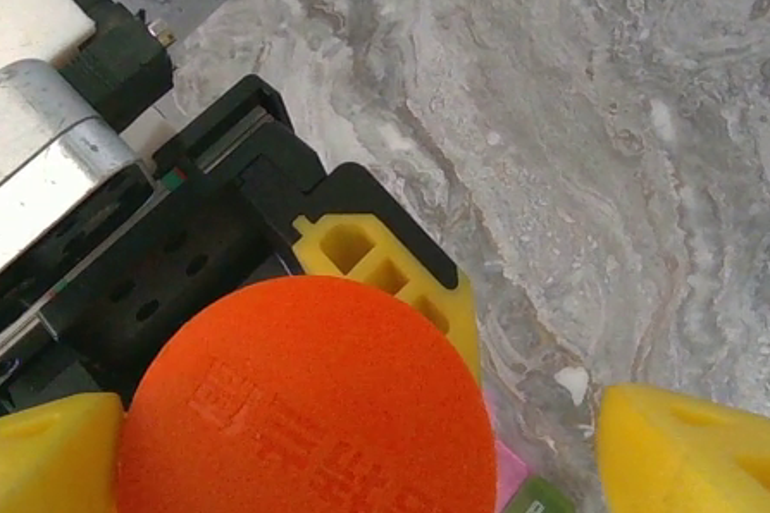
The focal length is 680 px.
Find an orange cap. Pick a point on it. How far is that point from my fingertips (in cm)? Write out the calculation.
Where the fingertips would meet: pixel (363, 420), depth ≈ 9.3 cm
Orange cap: pixel (309, 436), depth ≈ 8.5 cm
Ahead = object depth - fingertip depth = 8.5 - 9.3 = -0.8 cm
Right of the fingertips ≈ -0.7 cm
Down from the fingertips ≈ -0.1 cm
Straight-line distance = √(ahead² + right² + down²) = √((-0.8)² + (-0.7)² + (-0.1)²) = 1.1 cm
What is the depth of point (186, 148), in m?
0.164
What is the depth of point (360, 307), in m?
0.092
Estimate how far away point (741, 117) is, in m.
0.418
